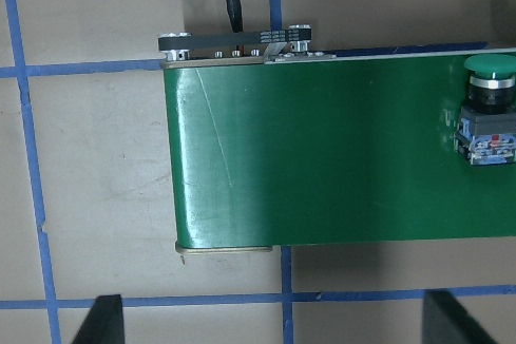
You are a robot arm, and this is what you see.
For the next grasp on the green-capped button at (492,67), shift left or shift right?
right
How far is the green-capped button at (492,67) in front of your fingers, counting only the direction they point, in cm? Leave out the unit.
20.7
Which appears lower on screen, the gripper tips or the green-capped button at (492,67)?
the gripper tips
